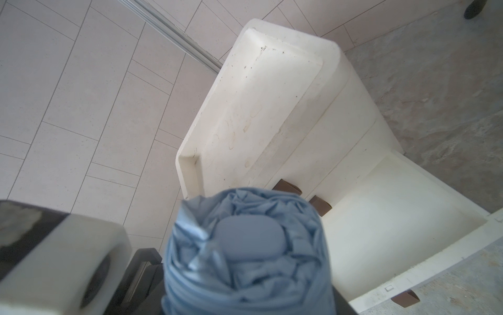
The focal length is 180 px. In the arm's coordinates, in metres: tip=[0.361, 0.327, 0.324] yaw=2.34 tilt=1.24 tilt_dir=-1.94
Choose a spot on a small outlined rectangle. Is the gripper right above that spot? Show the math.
Small outlined rectangle: at (389, 287)
Where the gripper would land: (387, 279)
Error right in the picture ≈ -0.001 m
Error up in the picture ≈ -0.008 m
Picture right, in the arm's axes = (cos(yaw), sin(yaw)) = (cos(2.34), sin(2.34)) = (-0.696, 0.718)
Picture up, in the arm's axes = (-sin(yaw), cos(yaw)) = (-0.718, -0.696)
Move = error right × picture right + error up × picture up = -0.001 × (-0.696, 0.718) + (-0.008) × (-0.718, -0.696) = (0.006, 0.005) m
New position = tip + move = (0.361, 0.327) + (0.006, 0.005) = (0.367, 0.332) m
Length of the move = √(0.006² + 0.005²) = 0.008 m
Lined up (within 0.02 m)? 0.008 < 0.02, so yes
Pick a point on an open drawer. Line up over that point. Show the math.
Open drawer: at (394, 212)
Where the gripper would land: (387, 279)
Error right in the picture ≈ 0.021 m
Error up in the picture ≈ 0.089 m
Picture right, in the arm's axes = (cos(yaw), sin(yaw)) = (cos(2.34), sin(2.34)) = (-0.696, 0.718)
Picture up, in the arm's axes = (-sin(yaw), cos(yaw)) = (-0.718, -0.696)
Move = error right × picture right + error up × picture up = 0.021 × (-0.696, 0.718) + 0.089 × (-0.718, -0.696) = (-0.079, -0.047) m
New position = tip + move = (0.361, 0.327) + (-0.079, -0.047) = (0.282, 0.280) m
Length of the move = √((-0.079)² + (-0.047)²) = 0.092 m
Lined up already (within 0.02 m)? 0.092 ≥ 0.02, so no
